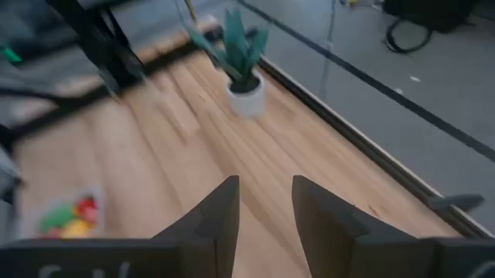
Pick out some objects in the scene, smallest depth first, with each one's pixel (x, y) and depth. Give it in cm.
1. colorful toy: [76, 219], 50.1 cm
2. green potted plant: [240, 54], 53.1 cm

